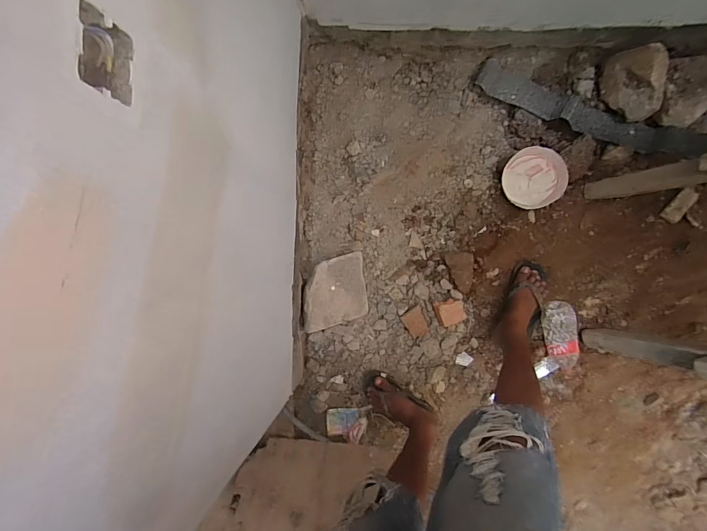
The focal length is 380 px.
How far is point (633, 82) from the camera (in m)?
1.011
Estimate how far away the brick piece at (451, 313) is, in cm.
116.0
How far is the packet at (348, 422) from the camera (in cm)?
123.3
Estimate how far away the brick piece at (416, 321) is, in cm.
118.4
